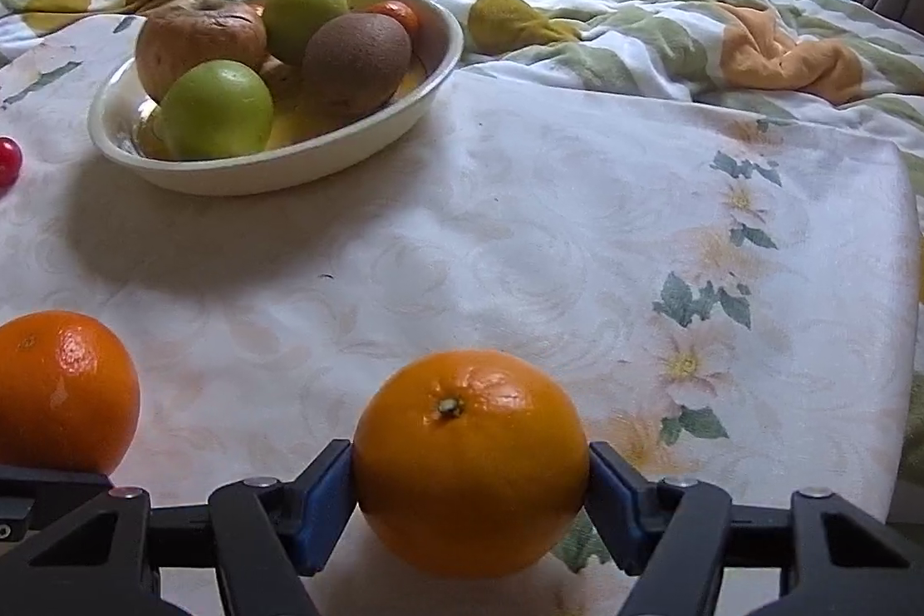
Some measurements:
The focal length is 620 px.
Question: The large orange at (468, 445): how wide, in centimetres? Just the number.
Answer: 4.7

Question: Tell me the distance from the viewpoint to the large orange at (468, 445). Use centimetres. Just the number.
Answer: 11.2

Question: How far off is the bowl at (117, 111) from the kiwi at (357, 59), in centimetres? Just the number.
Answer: 13.5

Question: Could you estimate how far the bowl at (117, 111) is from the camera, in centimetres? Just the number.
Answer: 27.6

